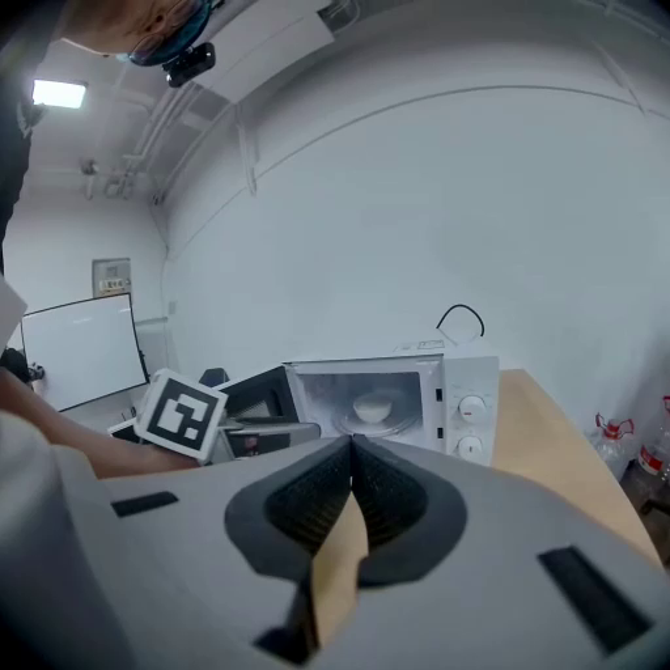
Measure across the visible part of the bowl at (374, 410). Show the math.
True size: about 8.8 cm
Opposite edges: (357, 414), (391, 402)
Apparent size = sqrt((391 - 357)^2 + (414 - 402)^2) = 36 px
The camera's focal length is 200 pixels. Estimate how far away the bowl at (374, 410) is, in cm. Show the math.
Depth = focal length * true size / apparent size = 200 * 8.8 / 36 = 48.9 cm
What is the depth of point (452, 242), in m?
0.706
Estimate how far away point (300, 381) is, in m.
0.435
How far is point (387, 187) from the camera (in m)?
0.753
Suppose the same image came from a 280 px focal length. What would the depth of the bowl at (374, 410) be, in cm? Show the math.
Depth = focal length * true size / apparent size = 280 * 8.8 / 36 = 68.4 cm
